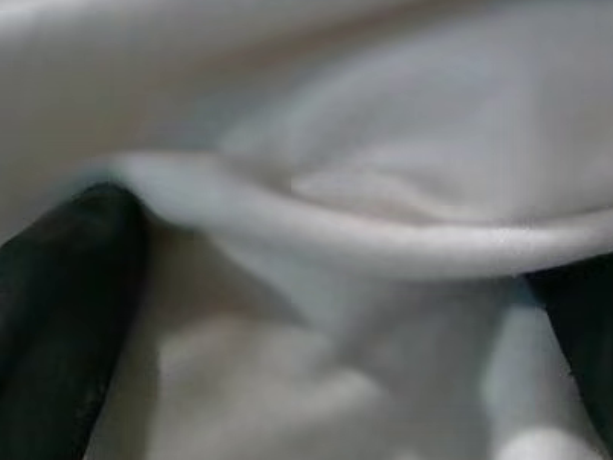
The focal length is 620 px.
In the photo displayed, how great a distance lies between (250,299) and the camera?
3.48 inches

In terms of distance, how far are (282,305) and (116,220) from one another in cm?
2.7

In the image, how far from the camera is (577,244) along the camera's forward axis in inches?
2.96

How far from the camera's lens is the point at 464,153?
0.252 feet

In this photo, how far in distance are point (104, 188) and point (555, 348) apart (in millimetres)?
70

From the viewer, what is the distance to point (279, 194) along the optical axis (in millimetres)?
80

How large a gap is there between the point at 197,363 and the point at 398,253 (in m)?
0.035

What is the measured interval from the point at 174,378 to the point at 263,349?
1.4cm

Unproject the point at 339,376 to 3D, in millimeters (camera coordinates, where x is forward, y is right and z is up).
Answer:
(93, 5, -21)

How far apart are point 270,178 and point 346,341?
0.091 feet

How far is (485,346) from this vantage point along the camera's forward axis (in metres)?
0.095

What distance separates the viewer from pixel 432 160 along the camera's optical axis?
80mm

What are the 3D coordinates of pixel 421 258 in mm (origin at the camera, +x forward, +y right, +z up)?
(80, 15, -3)

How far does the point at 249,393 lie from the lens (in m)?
0.091

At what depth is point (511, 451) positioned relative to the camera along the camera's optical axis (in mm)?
87

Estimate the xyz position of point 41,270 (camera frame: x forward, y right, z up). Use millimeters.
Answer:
(73, -31, -5)

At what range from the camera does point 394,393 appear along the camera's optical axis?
0.306 feet

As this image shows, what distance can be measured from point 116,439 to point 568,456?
6.2cm
